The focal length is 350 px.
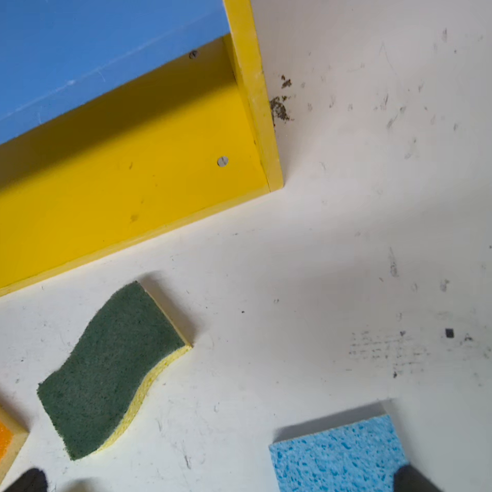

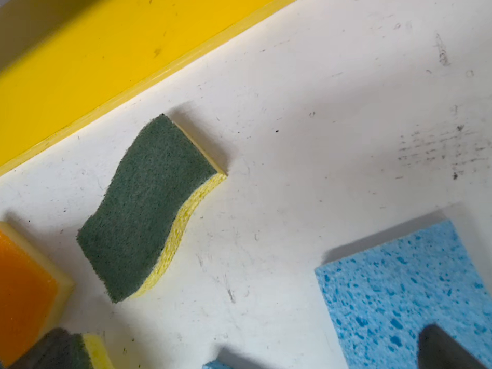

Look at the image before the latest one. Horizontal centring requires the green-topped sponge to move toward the right.
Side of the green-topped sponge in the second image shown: left.
